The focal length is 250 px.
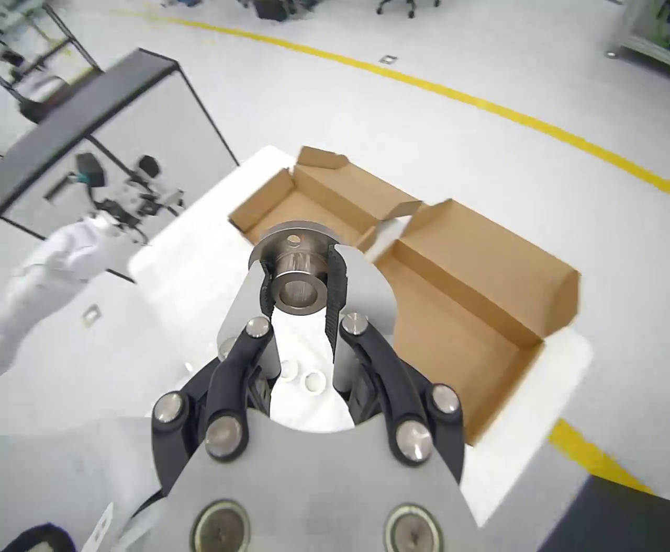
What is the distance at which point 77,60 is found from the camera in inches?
127.73

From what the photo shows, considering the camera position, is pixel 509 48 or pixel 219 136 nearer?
pixel 219 136

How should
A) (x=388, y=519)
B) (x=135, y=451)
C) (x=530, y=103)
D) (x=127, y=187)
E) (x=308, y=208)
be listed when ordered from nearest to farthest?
(x=388, y=519) < (x=135, y=451) < (x=127, y=187) < (x=308, y=208) < (x=530, y=103)

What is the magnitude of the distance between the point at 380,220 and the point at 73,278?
0.65 meters

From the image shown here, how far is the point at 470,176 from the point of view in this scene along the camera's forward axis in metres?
1.47

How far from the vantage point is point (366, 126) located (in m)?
1.81

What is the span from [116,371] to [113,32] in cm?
552.2

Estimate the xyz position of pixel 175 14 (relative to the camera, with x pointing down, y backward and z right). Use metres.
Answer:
(-3.940, -3.642, -2.247)

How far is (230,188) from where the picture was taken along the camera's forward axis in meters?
0.80

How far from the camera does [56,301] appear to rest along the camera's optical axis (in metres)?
0.50

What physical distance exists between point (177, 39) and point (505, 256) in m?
4.61

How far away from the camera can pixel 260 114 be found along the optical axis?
6.939 feet

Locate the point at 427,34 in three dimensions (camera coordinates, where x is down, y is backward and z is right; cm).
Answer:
(-214.9, -217.2, 98.7)

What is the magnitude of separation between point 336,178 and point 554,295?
596mm

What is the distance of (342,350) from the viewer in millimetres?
87

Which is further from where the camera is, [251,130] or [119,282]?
[251,130]

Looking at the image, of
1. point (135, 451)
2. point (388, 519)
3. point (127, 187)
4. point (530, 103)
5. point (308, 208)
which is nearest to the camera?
point (388, 519)

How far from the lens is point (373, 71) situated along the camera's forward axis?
2.07 metres

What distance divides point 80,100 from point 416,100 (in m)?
1.97

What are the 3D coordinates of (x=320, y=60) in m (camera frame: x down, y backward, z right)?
(-1.936, -2.292, -0.009)

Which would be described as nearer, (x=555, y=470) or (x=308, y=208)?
(x=308, y=208)

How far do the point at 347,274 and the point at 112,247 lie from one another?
0.61 meters

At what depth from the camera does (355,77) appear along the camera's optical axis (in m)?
2.08
